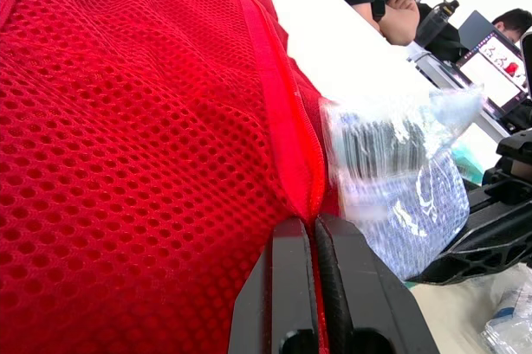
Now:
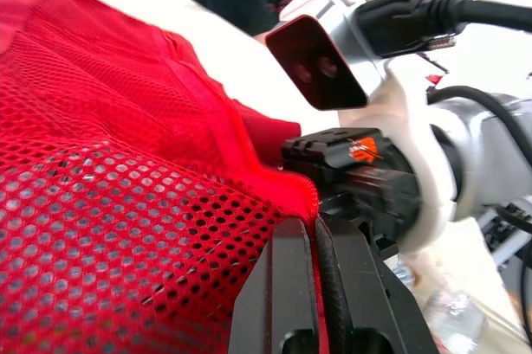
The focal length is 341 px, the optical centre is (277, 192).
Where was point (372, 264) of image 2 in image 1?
on the gripper
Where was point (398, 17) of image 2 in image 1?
out of view
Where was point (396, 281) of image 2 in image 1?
on the gripper
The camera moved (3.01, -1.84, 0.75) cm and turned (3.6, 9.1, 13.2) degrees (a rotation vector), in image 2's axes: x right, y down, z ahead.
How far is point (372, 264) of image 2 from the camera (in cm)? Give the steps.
Same point in image 1: it moves with the camera, so can't triangulate
Depth: about 7.0 cm
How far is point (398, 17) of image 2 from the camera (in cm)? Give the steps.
Same point in image 1: out of view, so can't triangulate
Depth: about 10.0 cm
